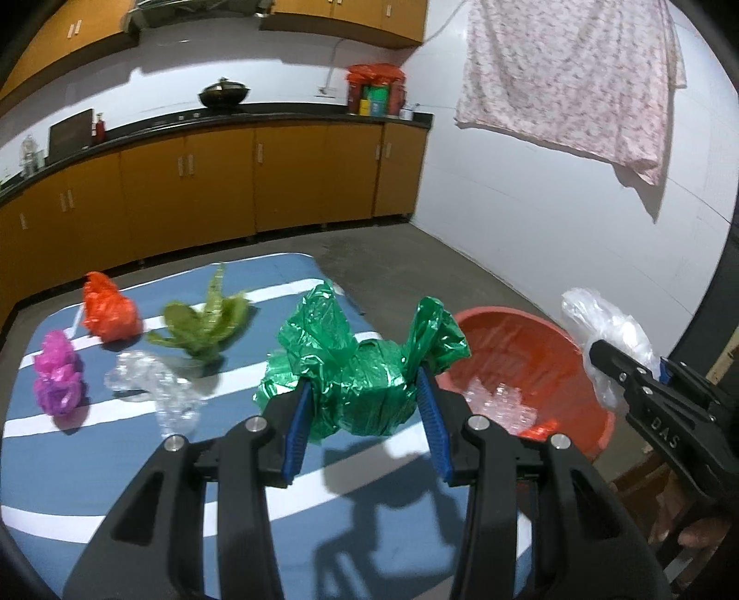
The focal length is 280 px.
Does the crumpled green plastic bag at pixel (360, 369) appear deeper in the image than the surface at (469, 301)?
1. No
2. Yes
1
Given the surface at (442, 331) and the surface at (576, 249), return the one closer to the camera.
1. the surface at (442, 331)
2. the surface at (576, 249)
1
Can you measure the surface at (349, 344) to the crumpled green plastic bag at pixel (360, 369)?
1.6 centimetres
